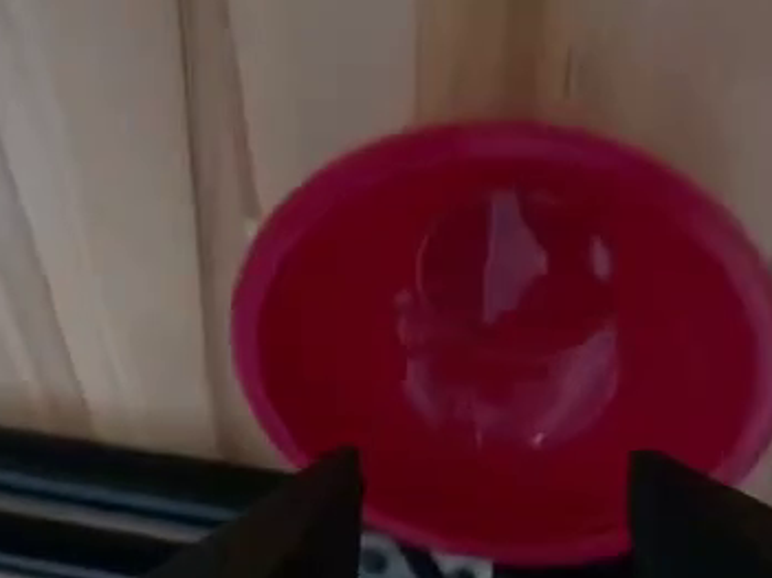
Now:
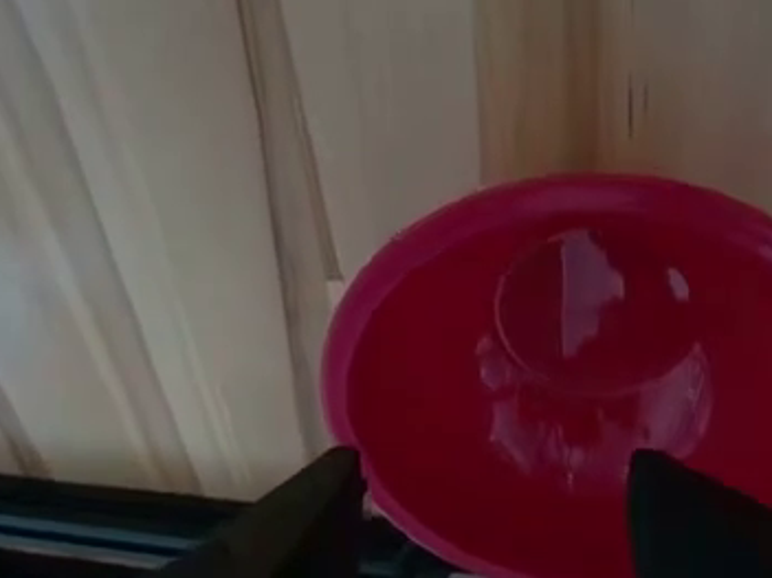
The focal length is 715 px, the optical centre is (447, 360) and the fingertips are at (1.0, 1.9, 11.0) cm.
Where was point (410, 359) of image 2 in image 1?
[324, 301]
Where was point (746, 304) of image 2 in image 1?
[664, 271]
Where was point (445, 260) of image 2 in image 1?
[368, 193]
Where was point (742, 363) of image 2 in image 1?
[654, 332]
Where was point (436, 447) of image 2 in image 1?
[345, 396]
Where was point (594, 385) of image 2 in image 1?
[512, 347]
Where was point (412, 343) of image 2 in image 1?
[328, 285]
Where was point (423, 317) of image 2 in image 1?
[341, 257]
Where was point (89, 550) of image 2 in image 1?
out of view
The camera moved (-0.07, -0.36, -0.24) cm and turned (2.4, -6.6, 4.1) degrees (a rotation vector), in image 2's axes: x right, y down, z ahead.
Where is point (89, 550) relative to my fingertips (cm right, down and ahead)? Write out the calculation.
Match in image 1: out of view, so can't triangulate
Estimated depth ≈ 28.8 cm
Right of the camera ≈ -14.6 cm
Down from the camera ≈ 7.7 cm
Offset = (right, down, depth) - fingertips = (-14.6, 7.7, 28.8) - (1.0, 1.9, 11.0) = (-15.6, 5.8, 17.8) cm
Would the fingertips close on that exact spot? no
